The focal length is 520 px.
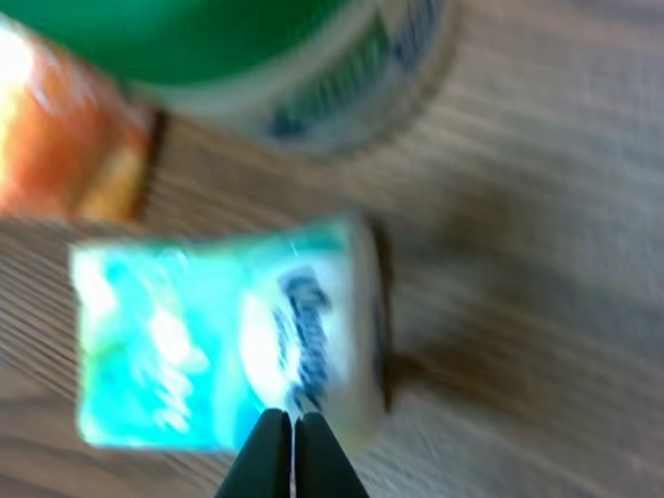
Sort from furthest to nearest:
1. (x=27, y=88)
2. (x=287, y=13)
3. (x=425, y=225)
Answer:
(x=425, y=225)
(x=27, y=88)
(x=287, y=13)

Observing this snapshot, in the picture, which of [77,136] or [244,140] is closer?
[77,136]

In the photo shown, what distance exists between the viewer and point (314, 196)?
0.136m

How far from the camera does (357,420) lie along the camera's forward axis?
4.52 inches

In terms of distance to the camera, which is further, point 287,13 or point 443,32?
point 443,32

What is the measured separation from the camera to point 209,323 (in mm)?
113

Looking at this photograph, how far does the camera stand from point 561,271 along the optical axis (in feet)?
0.391

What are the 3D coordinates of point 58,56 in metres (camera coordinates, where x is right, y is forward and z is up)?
(-0.060, 0.108, 0.042)

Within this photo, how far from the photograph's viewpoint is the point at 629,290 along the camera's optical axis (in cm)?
11.5

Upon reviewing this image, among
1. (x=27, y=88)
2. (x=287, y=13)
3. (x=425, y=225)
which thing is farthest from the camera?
(x=425, y=225)

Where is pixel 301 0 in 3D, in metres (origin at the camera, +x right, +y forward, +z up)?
(-0.004, 0.063, 0.031)

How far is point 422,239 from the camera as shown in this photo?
128 mm

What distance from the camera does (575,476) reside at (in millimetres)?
118

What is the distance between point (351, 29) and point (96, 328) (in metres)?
0.093

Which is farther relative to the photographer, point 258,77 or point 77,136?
point 77,136

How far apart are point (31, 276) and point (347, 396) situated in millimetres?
120

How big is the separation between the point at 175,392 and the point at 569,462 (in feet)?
0.295

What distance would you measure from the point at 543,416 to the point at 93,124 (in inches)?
4.95

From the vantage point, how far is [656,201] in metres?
0.114

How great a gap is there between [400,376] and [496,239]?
1.59 inches

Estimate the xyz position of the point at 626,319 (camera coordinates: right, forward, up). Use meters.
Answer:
(0.063, 0.115, -0.015)

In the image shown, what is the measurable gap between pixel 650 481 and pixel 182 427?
0.102 metres

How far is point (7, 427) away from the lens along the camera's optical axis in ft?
0.554
